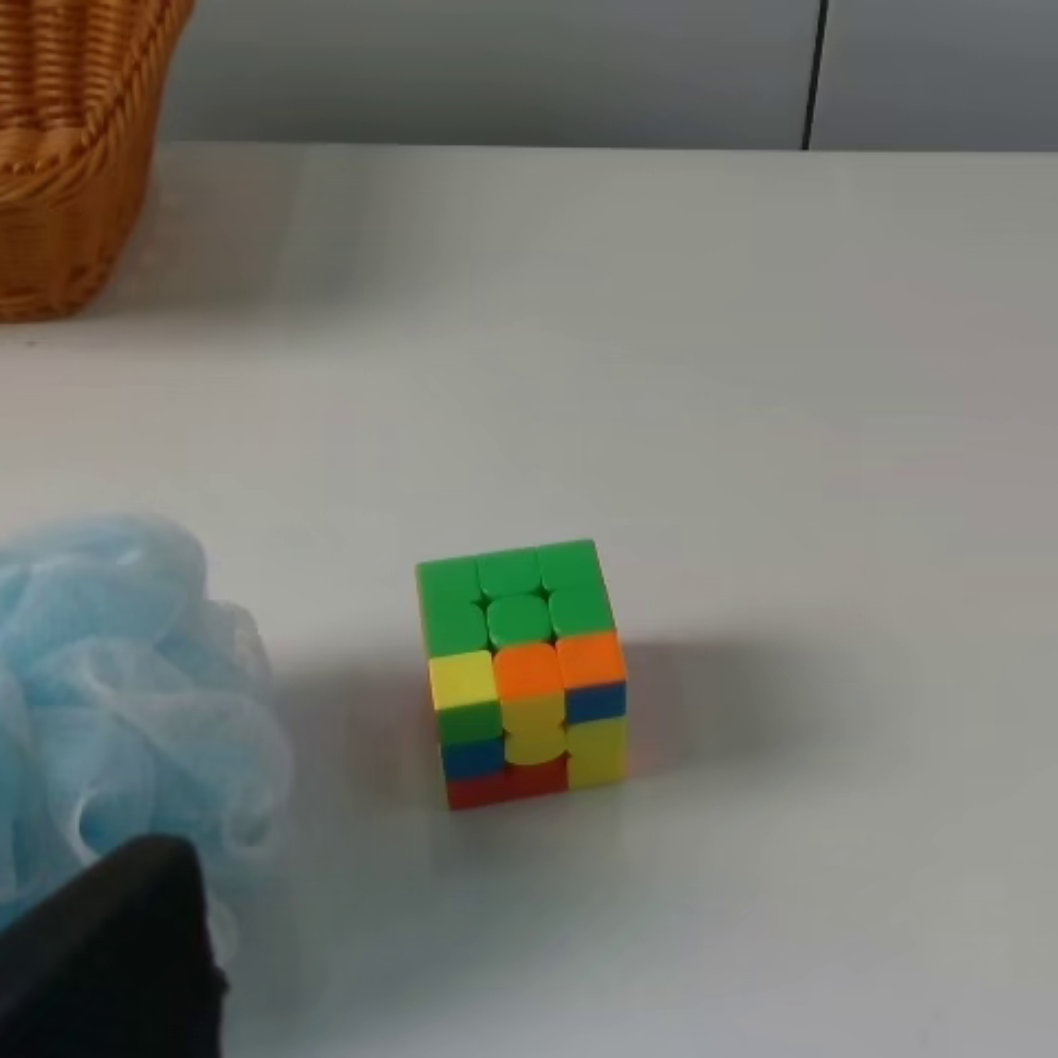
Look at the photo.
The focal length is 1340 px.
Query: wondering how long the cube located at [527, 666] is
Tell me briefly.
Result: close to 7.5 cm
Query: What depth does the camera see the cube located at [527, 666] at? Tell me briefly.
Result: Close to 37.7 cm.
Query: Estimate the cube located at [527, 666]'s real width, not how big it looks in the image. Tell me briefly.
Result: Maybe 5.4 cm.
